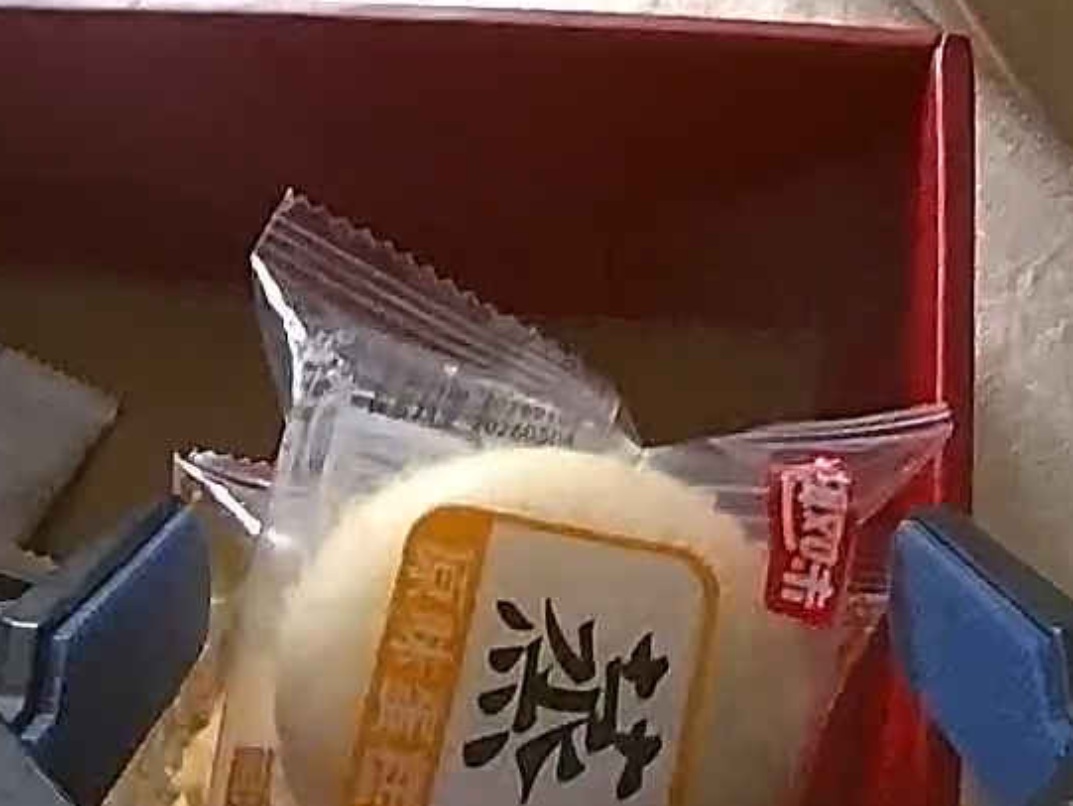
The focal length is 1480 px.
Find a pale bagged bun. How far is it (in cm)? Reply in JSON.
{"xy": [764, 666], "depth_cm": 13.9}
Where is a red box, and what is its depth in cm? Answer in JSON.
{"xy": [732, 217], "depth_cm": 24.6}
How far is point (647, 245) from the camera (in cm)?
25.5
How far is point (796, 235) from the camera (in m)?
0.245
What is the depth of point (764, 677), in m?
0.138
